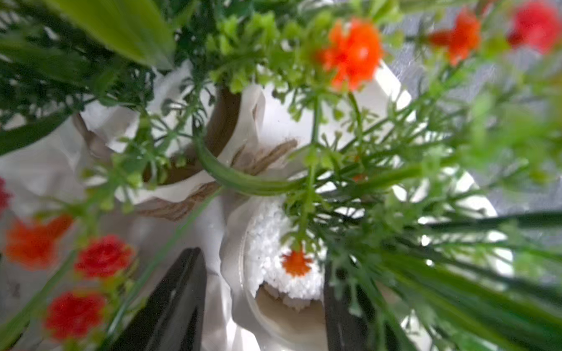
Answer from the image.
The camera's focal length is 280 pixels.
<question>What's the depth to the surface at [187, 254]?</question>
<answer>82 mm</answer>
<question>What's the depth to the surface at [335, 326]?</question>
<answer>81 mm</answer>
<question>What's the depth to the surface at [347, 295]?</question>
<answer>82 mm</answer>
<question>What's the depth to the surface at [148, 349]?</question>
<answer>55 mm</answer>
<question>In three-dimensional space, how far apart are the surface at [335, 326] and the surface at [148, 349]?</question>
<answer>50 mm</answer>
